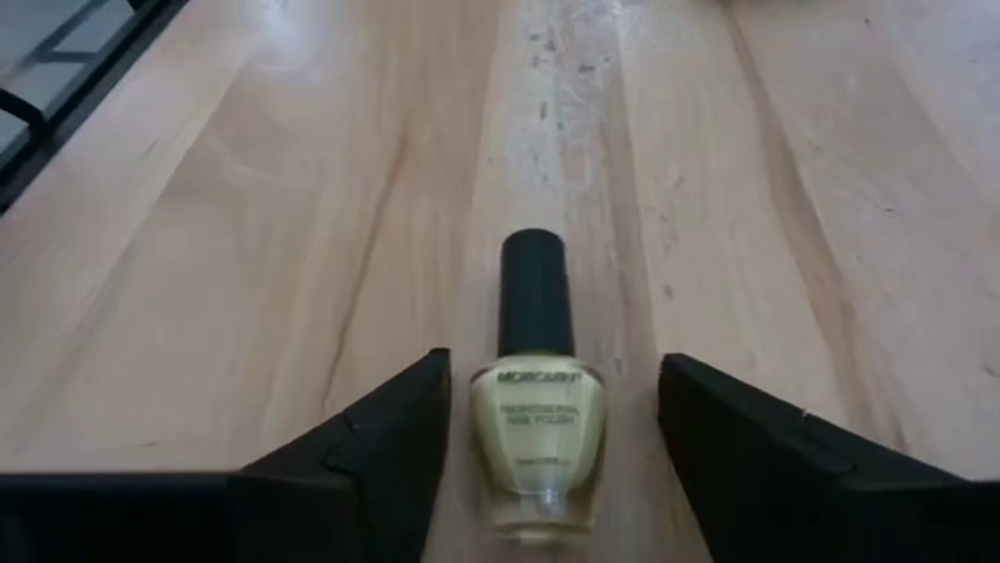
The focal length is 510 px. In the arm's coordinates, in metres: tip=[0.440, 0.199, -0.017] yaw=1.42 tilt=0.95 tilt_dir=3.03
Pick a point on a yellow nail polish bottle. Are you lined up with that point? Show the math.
Yellow nail polish bottle: at (533, 410)
Where the gripper would land if it went straight down: (550, 371)
Offset right in the image ≈ -0.005 m
Offset up in the image ≈ -0.015 m
Image right, in the arm's axes = (cos(yaw), sin(yaw)) = (cos(1.42), sin(1.42)) = (0.150, 0.989)
Image up, in the arm's axes = (-sin(yaw), cos(yaw)) = (-0.989, 0.150)
Move = offset right * image right + offset up * image up = -0.005 * (0.150, 0.989) + (-0.015) * (-0.989, 0.150) = (0.014, -0.007) m
New position = tip + move = (0.440, 0.199) + (0.014, -0.007) = (0.454, 0.192) m
Length of the move = sqrt(0.014^2 + (-0.007)^2) = 0.016 m
Lined up (within 0.02 m)? 0.016 < 0.02, so yes
